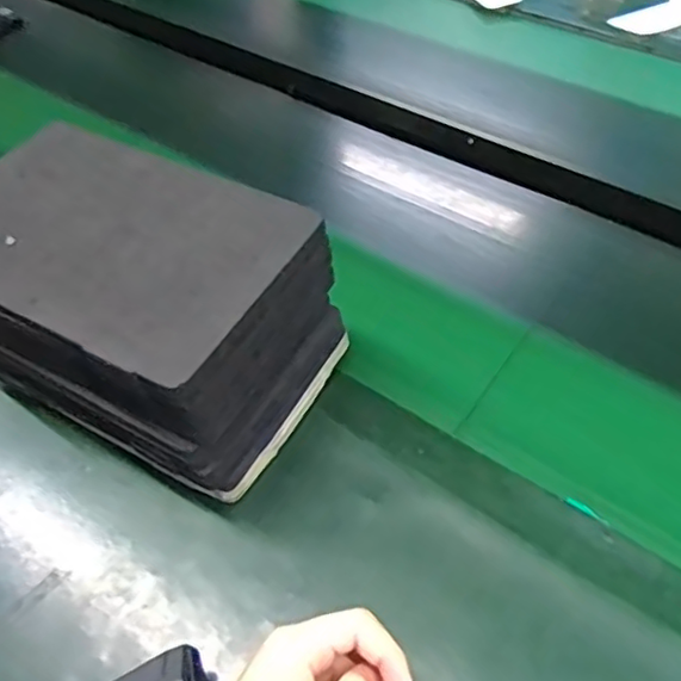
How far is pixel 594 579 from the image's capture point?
1.421 feet

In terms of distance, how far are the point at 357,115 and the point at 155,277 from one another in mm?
450

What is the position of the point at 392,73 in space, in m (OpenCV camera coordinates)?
(0.064, -0.328, 0.843)

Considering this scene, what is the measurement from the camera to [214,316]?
0.41m

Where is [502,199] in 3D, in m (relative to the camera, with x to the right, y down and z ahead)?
(0.164, -0.142, 0.697)

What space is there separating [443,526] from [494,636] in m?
0.07

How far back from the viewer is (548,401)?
0.56 meters

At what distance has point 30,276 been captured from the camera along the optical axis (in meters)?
0.44

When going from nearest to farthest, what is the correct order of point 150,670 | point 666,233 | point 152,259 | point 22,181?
point 150,670
point 152,259
point 22,181
point 666,233

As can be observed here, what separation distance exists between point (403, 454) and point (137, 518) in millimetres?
186

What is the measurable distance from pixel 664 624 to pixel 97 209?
1.442ft

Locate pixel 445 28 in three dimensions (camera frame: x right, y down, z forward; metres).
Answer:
(0.142, -0.425, 0.925)

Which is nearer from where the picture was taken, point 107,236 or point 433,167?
point 107,236

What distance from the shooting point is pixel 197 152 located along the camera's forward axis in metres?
1.03

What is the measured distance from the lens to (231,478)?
46.9 centimetres

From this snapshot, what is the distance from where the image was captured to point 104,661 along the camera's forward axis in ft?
1.45

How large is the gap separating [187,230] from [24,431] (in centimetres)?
21.6

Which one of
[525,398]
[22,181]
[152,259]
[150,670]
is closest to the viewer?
[150,670]

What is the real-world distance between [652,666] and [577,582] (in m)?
0.06

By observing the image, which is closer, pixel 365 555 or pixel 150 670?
pixel 150 670

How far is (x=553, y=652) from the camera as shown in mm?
414

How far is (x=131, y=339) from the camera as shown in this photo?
415 millimetres

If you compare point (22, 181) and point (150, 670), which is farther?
point (22, 181)
